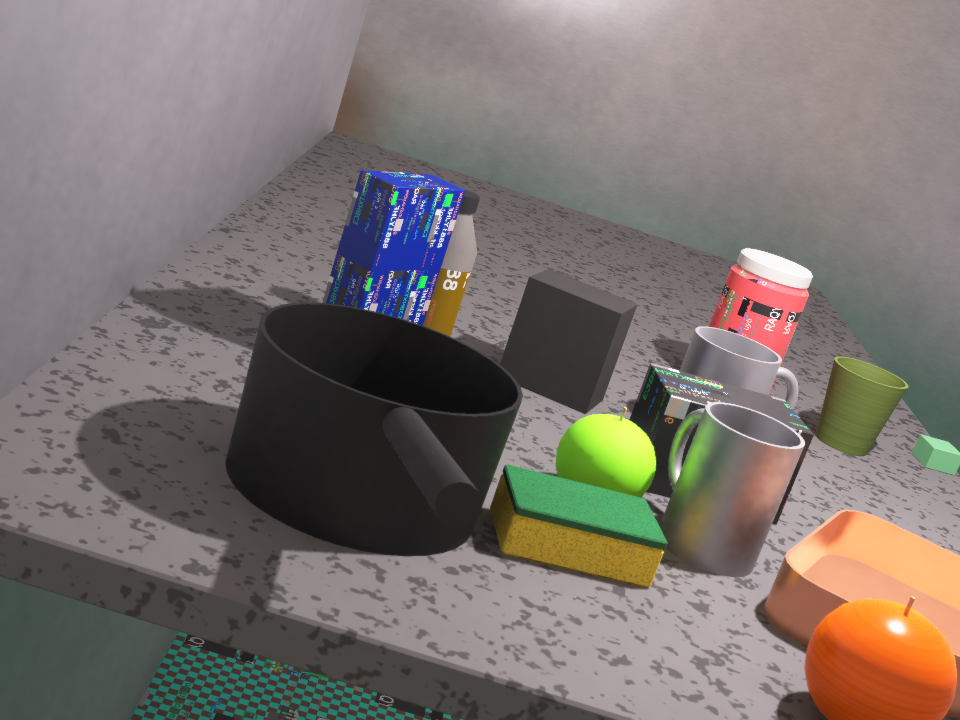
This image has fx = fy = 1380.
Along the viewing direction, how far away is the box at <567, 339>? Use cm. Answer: 117.9 cm
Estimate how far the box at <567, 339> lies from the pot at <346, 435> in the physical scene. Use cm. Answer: 42.1 cm
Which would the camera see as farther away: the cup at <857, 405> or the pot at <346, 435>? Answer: the cup
